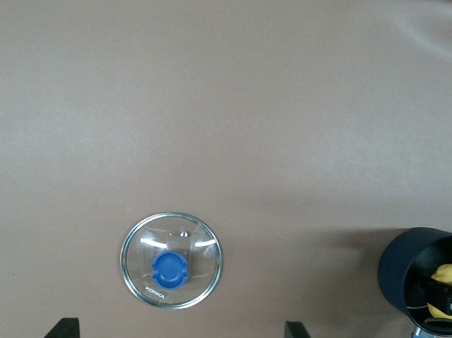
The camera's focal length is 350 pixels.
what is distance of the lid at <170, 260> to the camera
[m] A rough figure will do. 0.53
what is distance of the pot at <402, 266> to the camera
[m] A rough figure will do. 0.55
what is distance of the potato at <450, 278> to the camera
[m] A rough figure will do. 0.52
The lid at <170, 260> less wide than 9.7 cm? Nope.
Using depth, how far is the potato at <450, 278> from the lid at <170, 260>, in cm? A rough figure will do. 43
